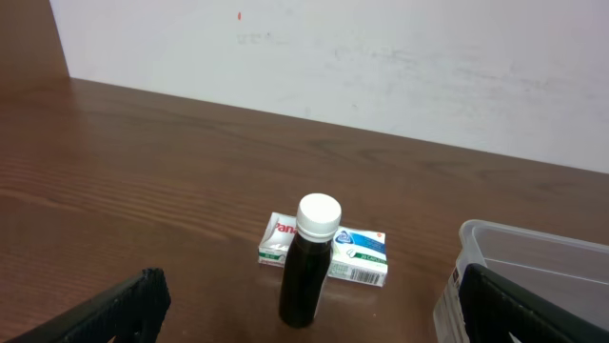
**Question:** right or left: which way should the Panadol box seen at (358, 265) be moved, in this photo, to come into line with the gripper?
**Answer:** left

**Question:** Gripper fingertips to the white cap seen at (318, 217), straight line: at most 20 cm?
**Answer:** yes

